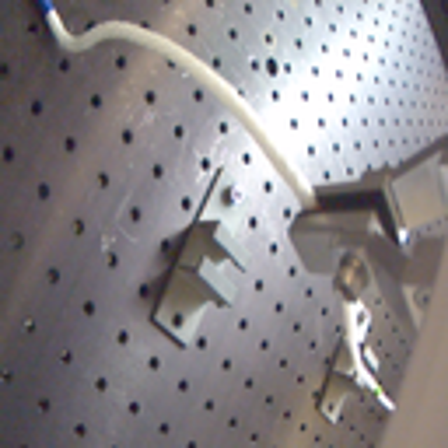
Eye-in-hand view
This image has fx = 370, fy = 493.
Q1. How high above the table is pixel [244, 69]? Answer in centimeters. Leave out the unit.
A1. 0.0

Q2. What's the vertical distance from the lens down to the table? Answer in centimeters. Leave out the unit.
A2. 20.5

